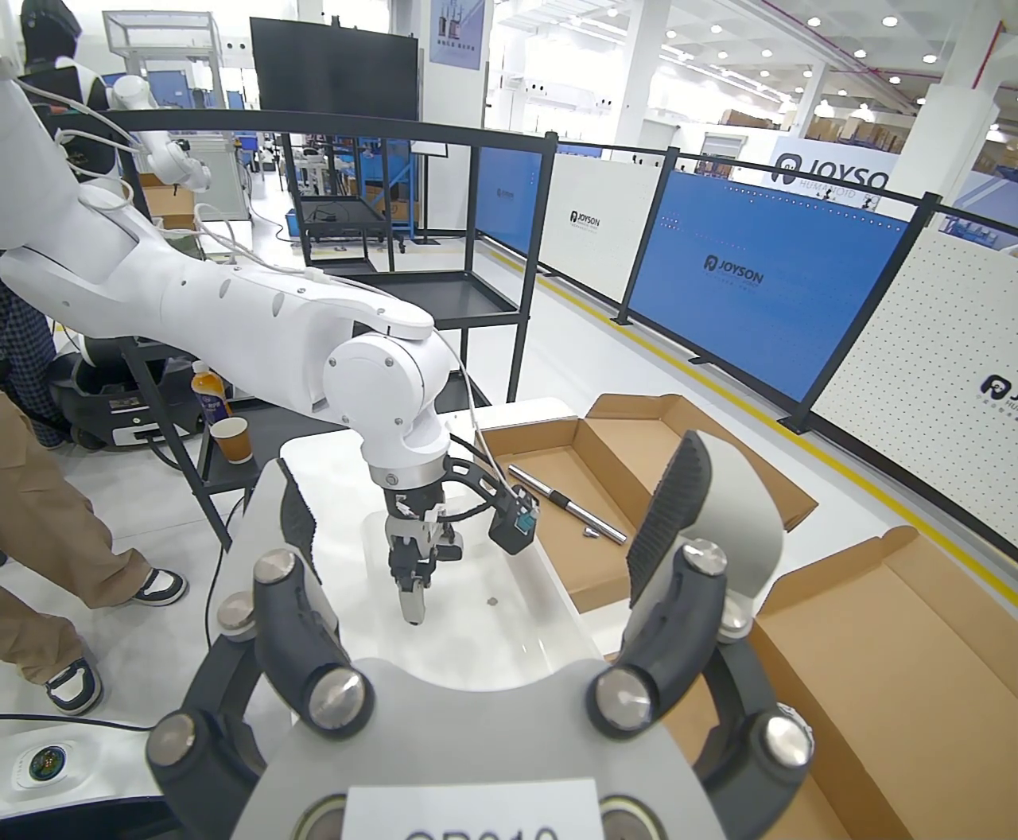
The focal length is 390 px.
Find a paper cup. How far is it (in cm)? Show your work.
Location: (231, 433)
Endpoints: (227, 418), (234, 463)
Apparent size = sqrt((234 - 227)^2 + (463 - 418)^2) = 46 px
Real size ≈ 9.7 cm
Depth = focal length * real size / apparent size = 390 * 9.7 / 46 = 82.2 cm
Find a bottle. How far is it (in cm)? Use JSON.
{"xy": [207, 383], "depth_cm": 79.2}
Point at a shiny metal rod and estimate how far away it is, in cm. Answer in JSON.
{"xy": [553, 497], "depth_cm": 60.0}
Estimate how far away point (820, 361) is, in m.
1.660
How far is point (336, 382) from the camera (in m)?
0.281
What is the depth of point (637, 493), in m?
0.588
